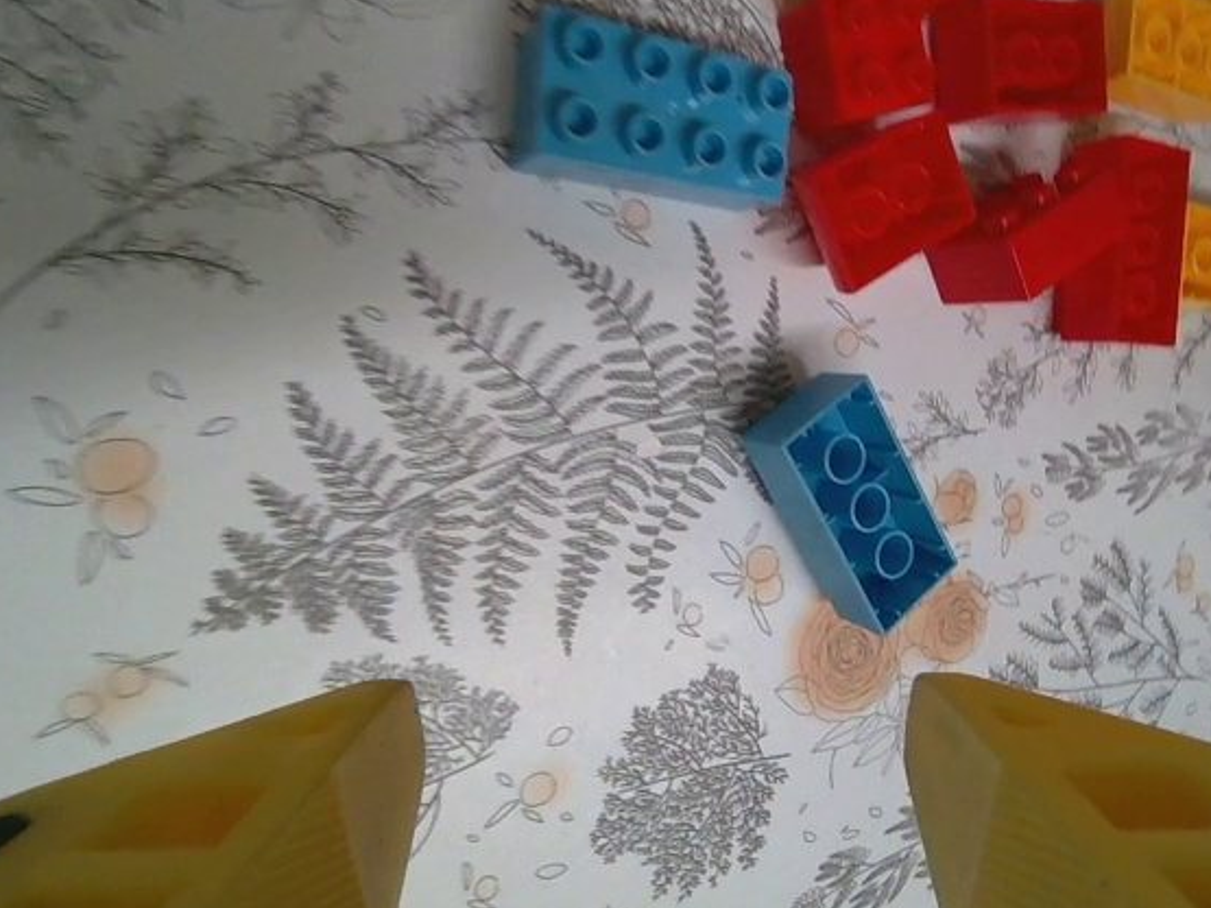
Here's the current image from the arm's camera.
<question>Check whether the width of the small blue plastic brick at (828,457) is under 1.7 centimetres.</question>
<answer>No.</answer>
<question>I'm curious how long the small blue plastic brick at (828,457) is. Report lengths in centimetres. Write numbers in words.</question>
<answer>Seven centimetres.</answer>
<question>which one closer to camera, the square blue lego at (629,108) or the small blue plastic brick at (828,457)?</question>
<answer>The square blue lego.</answer>
